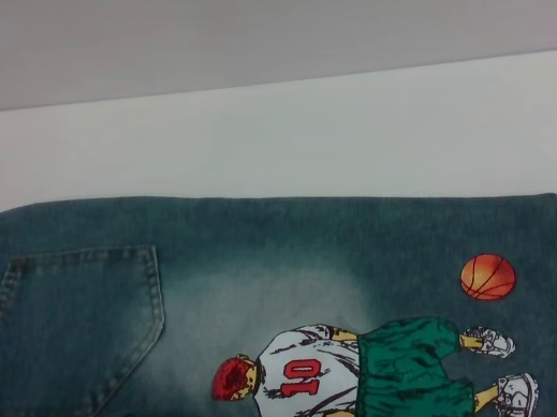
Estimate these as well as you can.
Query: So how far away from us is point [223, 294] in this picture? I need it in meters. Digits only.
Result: 0.396
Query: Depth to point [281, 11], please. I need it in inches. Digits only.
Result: 17.8
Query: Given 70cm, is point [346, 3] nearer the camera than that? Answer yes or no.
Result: Yes.
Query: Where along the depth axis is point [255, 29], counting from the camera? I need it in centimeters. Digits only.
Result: 47.0
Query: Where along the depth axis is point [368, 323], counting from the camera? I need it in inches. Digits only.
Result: 13.9
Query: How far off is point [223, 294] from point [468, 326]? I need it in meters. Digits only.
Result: 0.147
